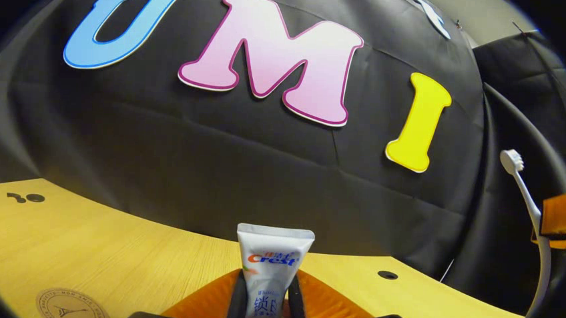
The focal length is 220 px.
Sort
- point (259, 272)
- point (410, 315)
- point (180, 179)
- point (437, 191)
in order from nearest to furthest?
point (259, 272), point (410, 315), point (180, 179), point (437, 191)

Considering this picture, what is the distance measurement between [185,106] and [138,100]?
0.106m

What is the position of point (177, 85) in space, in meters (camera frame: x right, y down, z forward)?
(-0.202, -0.167, 0.357)

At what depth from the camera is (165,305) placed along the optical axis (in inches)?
6.79

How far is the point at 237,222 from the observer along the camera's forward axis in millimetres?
444

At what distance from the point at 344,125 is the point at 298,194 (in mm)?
197

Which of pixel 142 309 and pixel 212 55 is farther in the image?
pixel 212 55

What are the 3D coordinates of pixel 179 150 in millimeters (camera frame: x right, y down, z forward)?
(-203, -23, 388)

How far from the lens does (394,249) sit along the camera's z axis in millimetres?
550

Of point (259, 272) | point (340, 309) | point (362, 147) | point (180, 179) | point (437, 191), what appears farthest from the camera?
point (437, 191)

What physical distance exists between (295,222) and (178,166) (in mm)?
290

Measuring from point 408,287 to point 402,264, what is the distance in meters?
0.186

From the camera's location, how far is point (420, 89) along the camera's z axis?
47.6 centimetres

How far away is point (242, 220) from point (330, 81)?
0.394m

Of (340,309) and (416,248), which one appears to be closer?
(340,309)

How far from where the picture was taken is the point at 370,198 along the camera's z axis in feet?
1.604

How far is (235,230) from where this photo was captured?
0.448 metres

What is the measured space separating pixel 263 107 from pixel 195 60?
17.7cm

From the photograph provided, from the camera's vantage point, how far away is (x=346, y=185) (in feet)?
1.536

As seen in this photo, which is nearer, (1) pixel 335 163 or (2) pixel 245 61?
(2) pixel 245 61

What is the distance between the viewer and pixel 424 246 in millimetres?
577

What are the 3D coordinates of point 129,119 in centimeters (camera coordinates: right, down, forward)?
(-31.2, -10.2, 34.9)

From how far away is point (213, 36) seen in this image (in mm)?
354
